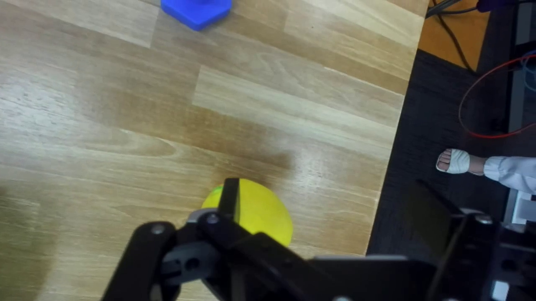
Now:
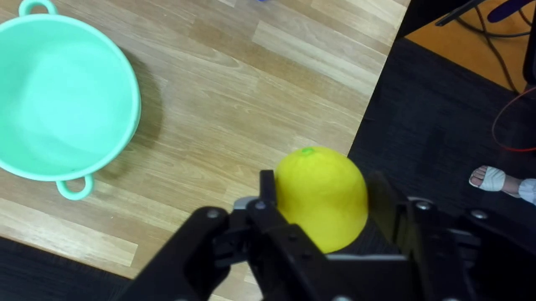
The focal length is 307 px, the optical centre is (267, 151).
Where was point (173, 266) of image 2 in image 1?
on the gripper
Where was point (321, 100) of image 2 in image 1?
[318, 181]
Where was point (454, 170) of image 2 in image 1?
[422, 158]
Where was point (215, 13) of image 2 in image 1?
[116, 63]
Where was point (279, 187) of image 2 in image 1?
moved
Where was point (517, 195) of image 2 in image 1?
[482, 173]
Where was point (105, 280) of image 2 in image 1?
out of view
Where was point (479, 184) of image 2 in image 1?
[446, 169]
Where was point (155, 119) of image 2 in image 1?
[28, 280]
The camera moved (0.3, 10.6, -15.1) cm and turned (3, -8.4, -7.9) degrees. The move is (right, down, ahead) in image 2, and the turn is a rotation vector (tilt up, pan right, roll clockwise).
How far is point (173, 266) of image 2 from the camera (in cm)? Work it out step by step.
Match in image 1: it moves with the camera, so can't triangulate
Estimated depth ≈ 8.9 cm
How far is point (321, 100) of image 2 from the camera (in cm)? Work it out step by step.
Match in image 1: (318, 181)
Lens distortion: small
With the camera's turn undone = (318, 181) rotated by (-3, 8.4, 7.9) degrees = (360, 209)
Parallax in y = 209 − 100 = 109 px
Pixels from centre = 209 − 151 = 58 px
Depth = (focal length × move down − pixels from centre × move ahead) / parallax = (307 × 10.6 − 58 × (-15.1)) / 109 = (3254.2 − (-875.8)) / 109 = 4130 / 109 = 37.9 cm
